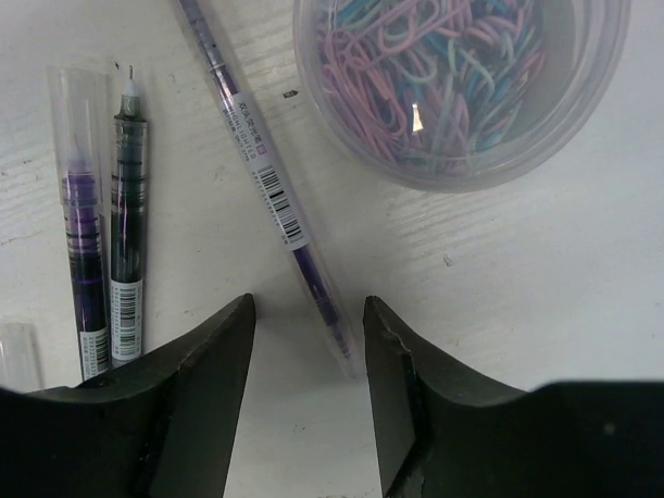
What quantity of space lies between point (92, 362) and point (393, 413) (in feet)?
0.374

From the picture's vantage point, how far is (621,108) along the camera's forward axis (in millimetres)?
131

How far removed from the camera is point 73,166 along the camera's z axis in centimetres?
13.0

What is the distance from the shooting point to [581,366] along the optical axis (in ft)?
0.523

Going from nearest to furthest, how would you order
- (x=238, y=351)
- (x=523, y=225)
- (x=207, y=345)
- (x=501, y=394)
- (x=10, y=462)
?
(x=10, y=462)
(x=501, y=394)
(x=207, y=345)
(x=238, y=351)
(x=523, y=225)

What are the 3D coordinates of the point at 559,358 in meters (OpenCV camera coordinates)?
(0.085, 0.041, 0.158)

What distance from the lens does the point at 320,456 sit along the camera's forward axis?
0.171 m

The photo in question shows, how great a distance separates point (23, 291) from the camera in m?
0.147

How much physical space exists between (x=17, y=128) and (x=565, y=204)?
0.575 feet

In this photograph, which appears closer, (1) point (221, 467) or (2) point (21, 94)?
(1) point (221, 467)

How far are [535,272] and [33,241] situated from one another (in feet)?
0.563

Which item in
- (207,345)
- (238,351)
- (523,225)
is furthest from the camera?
(523,225)

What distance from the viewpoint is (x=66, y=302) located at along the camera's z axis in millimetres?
148

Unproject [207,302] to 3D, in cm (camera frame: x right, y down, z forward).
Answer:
(-4.4, 1.9, 14.9)

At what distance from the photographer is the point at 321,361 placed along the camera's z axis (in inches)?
6.18

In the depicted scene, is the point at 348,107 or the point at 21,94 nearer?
the point at 348,107

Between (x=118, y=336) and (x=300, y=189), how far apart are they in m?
0.080

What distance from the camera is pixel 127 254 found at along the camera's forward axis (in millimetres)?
136

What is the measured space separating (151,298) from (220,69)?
0.080m

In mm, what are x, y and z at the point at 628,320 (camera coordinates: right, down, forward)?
(108, 26, 154)

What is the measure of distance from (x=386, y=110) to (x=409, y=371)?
0.170ft

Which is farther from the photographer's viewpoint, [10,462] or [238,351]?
[238,351]

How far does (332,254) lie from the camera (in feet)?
0.473
